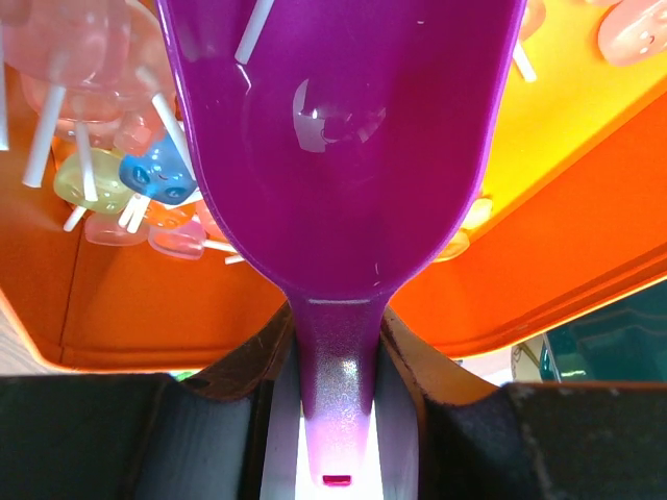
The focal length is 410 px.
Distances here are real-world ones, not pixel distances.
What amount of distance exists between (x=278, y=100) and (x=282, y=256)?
0.113 ft

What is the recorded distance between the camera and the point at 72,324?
134 mm

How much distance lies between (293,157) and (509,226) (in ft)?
0.40

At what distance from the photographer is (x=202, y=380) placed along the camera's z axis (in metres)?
0.07

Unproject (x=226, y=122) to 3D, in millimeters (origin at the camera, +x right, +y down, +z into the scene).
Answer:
(-24, -28, 85)

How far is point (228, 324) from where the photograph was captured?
0.15m

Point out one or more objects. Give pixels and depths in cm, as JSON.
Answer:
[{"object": "purple scoop", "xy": [354, 156], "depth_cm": 9.5}]

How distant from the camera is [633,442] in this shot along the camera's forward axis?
3.0 centimetres

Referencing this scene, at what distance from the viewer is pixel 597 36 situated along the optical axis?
0.12 m

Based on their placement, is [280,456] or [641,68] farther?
[641,68]

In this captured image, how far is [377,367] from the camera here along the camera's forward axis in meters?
0.11

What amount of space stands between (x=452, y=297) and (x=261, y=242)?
5.16 inches

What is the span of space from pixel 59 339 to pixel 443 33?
0.460ft

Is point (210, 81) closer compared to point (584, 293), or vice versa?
point (210, 81)

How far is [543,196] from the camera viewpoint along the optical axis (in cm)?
16.7

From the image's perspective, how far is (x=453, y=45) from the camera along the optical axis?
0.08m

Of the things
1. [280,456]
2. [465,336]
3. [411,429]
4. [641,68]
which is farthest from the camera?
[465,336]

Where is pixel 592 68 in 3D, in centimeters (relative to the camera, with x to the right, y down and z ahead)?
(7.7, -5.8, 12.5)
